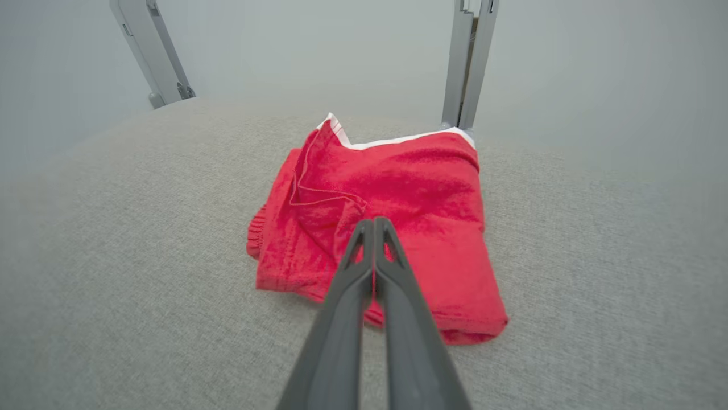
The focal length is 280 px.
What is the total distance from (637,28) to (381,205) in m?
0.577

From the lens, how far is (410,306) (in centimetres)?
6.6

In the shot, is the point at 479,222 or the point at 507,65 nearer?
the point at 479,222

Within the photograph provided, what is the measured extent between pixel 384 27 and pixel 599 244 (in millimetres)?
606

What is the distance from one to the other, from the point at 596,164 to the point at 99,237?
51.1cm

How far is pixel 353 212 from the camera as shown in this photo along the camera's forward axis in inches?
6.98

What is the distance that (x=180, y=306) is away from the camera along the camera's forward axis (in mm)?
196

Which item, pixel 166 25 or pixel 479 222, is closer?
pixel 479 222

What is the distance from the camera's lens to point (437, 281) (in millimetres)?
165

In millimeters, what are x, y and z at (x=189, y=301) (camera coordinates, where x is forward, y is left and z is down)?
(199, 124, 71)

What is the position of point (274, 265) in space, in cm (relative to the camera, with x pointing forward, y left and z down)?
(16.4, 5.2, 3.6)

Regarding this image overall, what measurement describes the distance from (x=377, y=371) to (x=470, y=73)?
0.623 meters

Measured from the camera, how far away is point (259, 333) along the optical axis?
17.7 centimetres

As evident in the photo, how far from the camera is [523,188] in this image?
264 mm

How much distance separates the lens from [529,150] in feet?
1.088

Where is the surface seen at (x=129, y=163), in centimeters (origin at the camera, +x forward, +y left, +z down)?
(35.2, 29.9, -5.0)

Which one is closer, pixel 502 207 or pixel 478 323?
pixel 478 323

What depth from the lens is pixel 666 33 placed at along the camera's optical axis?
1.384ft

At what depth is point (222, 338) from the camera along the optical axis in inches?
7.01

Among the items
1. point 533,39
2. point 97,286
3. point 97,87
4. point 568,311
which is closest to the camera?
point 568,311

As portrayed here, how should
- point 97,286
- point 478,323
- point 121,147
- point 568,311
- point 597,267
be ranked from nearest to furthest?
point 478,323 < point 568,311 < point 597,267 < point 97,286 < point 121,147

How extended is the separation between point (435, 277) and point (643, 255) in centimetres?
16.9

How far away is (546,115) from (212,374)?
2.263ft
